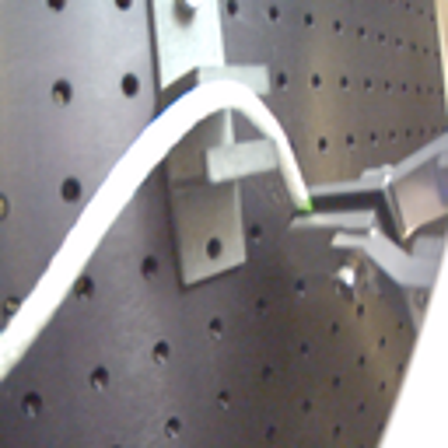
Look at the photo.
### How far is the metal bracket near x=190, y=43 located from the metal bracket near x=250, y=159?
About 1.7 in.

